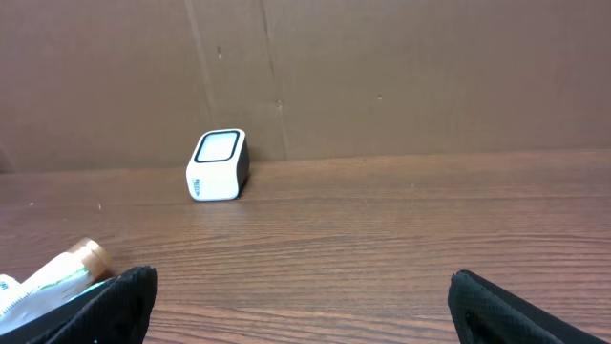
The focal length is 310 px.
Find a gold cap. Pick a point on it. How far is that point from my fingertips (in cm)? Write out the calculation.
Where the fingertips would meet: pixel (302, 284), depth ≈ 9.5 cm
Gold cap: pixel (90, 252), depth ≈ 35.1 cm
Ahead = object depth - fingertip depth = 35.1 - 9.5 = 25.6 cm
Right of the fingertips ≈ -24.3 cm
Down from the fingertips ≈ 5.9 cm
Total distance = √(ahead² + right² + down²) = √(25.6² + (-24.3)² + 5.9²) = 35.8 cm
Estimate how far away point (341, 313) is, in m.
0.302
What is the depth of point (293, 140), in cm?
64.7
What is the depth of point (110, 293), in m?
0.075
